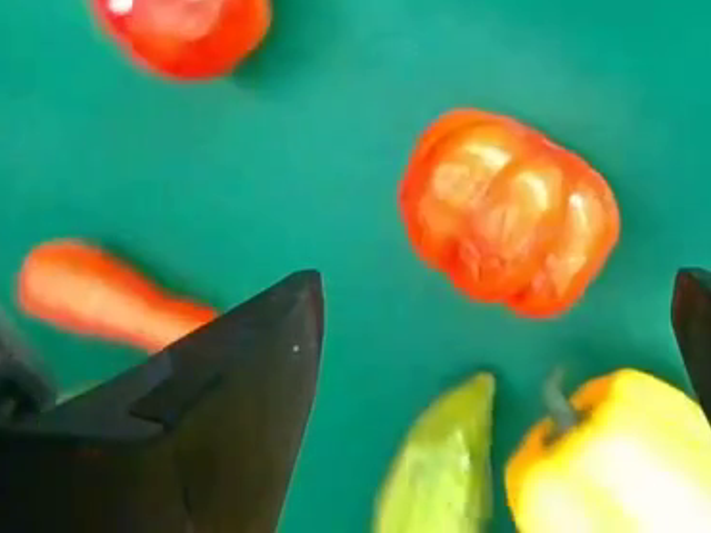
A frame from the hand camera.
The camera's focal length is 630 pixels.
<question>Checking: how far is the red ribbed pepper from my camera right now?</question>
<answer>roughly 20.4 cm</answer>
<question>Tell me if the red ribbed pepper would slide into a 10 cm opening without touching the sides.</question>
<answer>yes</answer>
